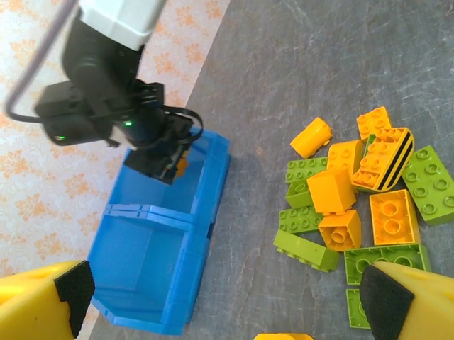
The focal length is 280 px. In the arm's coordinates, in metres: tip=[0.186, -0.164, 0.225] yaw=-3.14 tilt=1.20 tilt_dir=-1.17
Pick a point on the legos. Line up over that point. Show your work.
Legos: at (333, 192)
Going straight down, the gripper lands at: (426, 318)
Error right in the image ≈ -0.032 m
Error up in the image ≈ 0.112 m
Image right, in the arm's axes = (cos(yaw), sin(yaw)) = (cos(-3.14), sin(-3.14)) = (-1.000, -0.002)
Image up, in the arm's axes = (-sin(yaw), cos(yaw)) = (0.002, -1.000)
Move = error right × image right + error up × image up = -0.032 × (-1.000, -0.002) + 0.112 × (0.002, -1.000) = (0.032, -0.112) m
Goal = tip + move = (0.186, -0.164) + (0.032, -0.112) = (0.218, -0.276) m
Distance to move = √(0.032² + (-0.112)²) = 0.116 m
Lined up before moving (within 0.02 m)? 0.116 ≥ 0.02, so no
